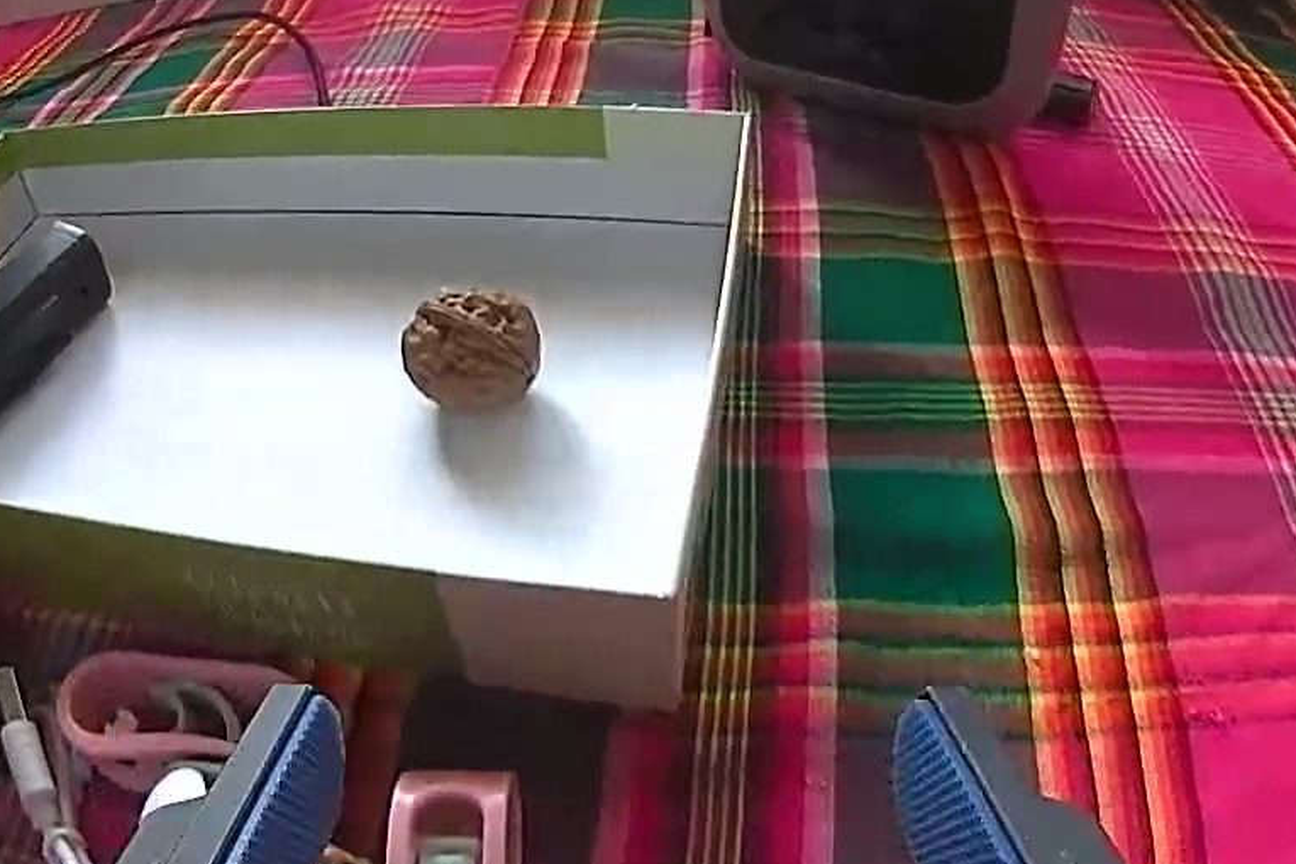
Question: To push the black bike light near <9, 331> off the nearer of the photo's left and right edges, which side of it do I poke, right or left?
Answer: Right.

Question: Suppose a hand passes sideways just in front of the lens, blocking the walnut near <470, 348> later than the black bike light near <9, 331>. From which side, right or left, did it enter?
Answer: Left.

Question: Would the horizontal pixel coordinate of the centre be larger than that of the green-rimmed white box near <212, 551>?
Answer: Yes.

